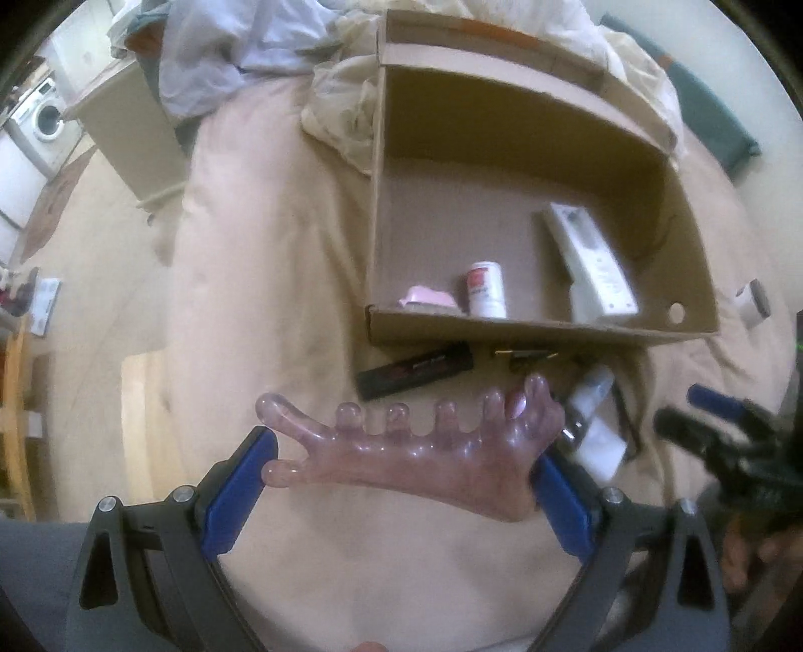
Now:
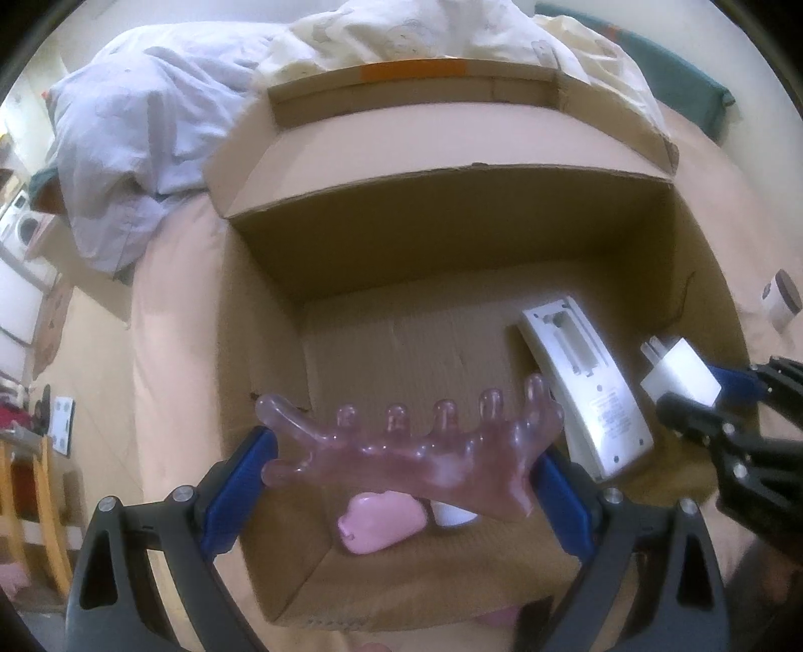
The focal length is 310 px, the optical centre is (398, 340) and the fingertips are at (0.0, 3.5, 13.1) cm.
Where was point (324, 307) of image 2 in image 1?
[403, 164]
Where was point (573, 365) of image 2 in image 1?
[583, 243]
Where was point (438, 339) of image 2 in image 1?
[486, 205]
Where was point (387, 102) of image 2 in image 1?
[473, 49]
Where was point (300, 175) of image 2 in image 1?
[432, 60]
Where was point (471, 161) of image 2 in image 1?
[541, 91]
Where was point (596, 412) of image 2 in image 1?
[598, 272]
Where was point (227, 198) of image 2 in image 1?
[380, 53]
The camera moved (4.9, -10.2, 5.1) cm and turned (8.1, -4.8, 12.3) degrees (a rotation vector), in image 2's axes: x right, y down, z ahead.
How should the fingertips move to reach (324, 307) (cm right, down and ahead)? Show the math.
In image 1: (403, 164)
Lens distortion: too large to triangulate
Depth by eye ≈ 22.0 cm
Right of the camera = (x - centre x) × depth / focal length = (324 - 398) × 22.0 / 310 = -5.3 cm
Down from the camera = (y - centre y) × depth / focal length = (307 - 340) × 22.0 / 310 = -2.3 cm
Offset = (right, down, depth) - fingertips = (-5.3, -2.3, 22.0) - (0.0, 3.5, 13.1) = (-5.3, -5.8, 8.9) cm
Between the fingers? no
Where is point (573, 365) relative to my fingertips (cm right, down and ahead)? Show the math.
In image 1: (583, 243)
Lens distortion: too large to triangulate
Depth by eye ≈ 16.8 cm
Right of the camera ≈ 10.8 cm
Down from the camera ≈ 1.5 cm
Offset = (right, down, depth) - fingertips = (10.8, 1.5, 16.8) - (0.0, 3.5, 13.1) = (10.8, -2.0, 3.7) cm
Between the fingers? no
